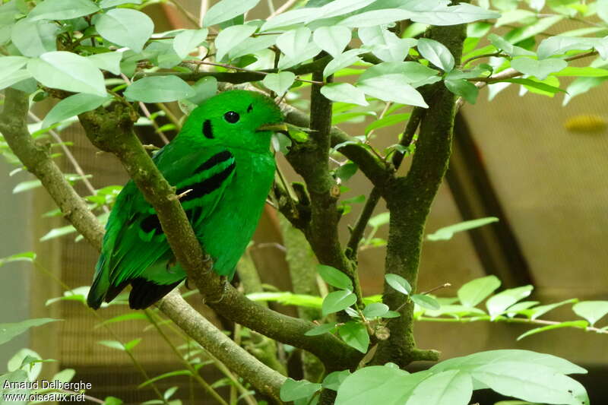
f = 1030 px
the green leaf at (508,357) compared to the thin twig at (513,75), nearer:
The green leaf.
the spot at pixel (121,233) distance from the thick branch at (417,207):
181 mm.
the thick branch at (417,207) z distance from camera:
636 mm.
the spot at pixel (201,136) camera distance:
649 mm.
d(the thin twig at (513,75), the green leaf at (508,357)):
181 mm.
